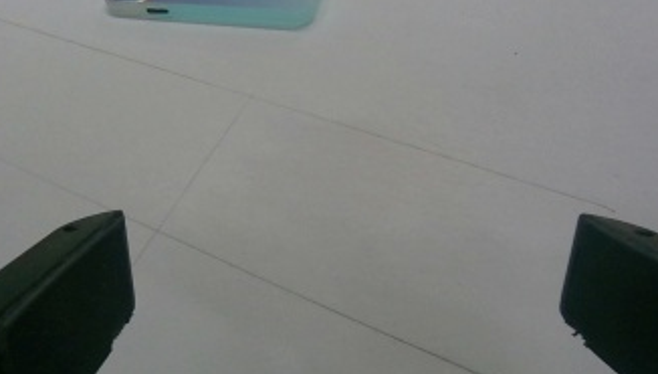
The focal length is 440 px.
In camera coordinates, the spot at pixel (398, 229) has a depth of 0.202 metres.
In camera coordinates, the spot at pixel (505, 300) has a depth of 0.183 metres.
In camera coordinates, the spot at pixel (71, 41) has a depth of 0.285 metres.
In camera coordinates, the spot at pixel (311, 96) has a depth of 0.248 metres.
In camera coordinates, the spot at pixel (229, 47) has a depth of 0.273 metres.
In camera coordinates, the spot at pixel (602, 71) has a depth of 0.247 metres.
